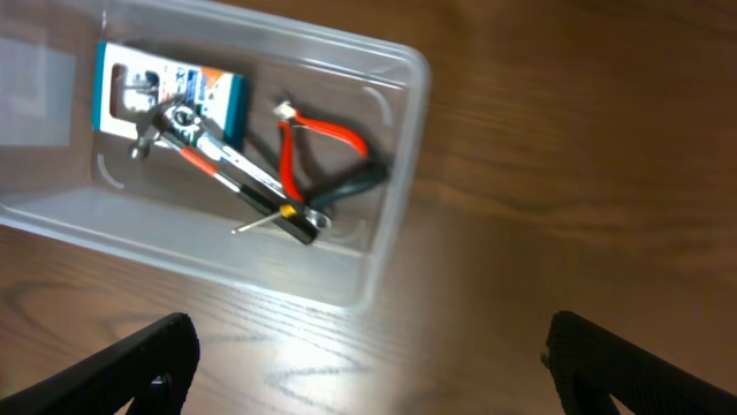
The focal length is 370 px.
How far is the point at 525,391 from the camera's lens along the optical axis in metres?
0.368

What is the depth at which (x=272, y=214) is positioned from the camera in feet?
1.128

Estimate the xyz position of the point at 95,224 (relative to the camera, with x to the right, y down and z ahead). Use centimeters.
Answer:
(-22.6, 1.5, 31.0)

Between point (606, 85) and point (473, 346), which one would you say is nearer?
point (606, 85)

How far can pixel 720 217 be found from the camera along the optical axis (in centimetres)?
32.3

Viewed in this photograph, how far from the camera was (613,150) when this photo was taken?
323mm

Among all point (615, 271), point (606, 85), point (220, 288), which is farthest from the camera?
point (220, 288)

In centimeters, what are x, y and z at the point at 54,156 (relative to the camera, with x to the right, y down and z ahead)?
(-28.1, -4.5, 33.5)

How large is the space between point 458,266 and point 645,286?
170mm

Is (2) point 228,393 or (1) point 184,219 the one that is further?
(2) point 228,393

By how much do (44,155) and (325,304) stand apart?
28.4 centimetres

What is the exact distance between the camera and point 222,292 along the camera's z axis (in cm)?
38.3

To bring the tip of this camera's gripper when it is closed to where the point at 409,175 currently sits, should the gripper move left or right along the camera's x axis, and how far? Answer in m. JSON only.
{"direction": "right", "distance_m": 0.041}

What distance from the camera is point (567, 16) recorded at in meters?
0.309

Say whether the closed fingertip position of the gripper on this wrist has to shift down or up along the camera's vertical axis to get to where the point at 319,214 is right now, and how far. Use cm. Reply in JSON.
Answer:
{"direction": "up", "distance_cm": 2.6}

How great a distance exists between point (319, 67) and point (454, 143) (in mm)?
139

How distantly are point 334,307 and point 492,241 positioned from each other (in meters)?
0.165

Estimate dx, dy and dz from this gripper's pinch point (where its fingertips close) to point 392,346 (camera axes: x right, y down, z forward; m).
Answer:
(0.027, 0.106, 0.280)

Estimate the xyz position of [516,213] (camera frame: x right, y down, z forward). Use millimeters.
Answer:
(138, 7, 340)

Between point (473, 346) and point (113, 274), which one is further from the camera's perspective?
point (113, 274)

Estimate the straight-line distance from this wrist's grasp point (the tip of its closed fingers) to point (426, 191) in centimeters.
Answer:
26.1

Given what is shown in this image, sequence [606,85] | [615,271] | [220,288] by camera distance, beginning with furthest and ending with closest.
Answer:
[220,288] → [615,271] → [606,85]

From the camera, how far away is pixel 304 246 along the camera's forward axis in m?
0.365

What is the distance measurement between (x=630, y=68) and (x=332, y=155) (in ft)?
0.869

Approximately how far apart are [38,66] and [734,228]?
60.4cm

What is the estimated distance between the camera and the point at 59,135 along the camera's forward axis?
1.097 feet

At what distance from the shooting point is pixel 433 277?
0.358 m
